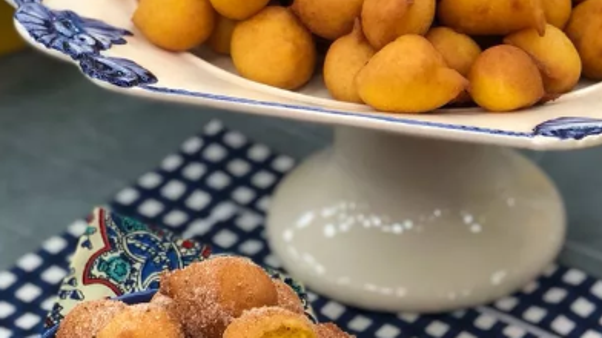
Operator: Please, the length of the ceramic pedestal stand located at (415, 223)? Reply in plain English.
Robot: The longest side of the ceramic pedestal stand located at (415, 223) is approximately 127mm.
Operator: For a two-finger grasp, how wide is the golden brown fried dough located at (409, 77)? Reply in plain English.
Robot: The breadth of the golden brown fried dough located at (409, 77) is about 40mm.
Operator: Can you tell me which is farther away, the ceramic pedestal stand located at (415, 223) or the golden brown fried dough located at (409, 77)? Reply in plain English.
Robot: Of the ceramic pedestal stand located at (415, 223) and the golden brown fried dough located at (409, 77), the more remote from the camera is the ceramic pedestal stand.
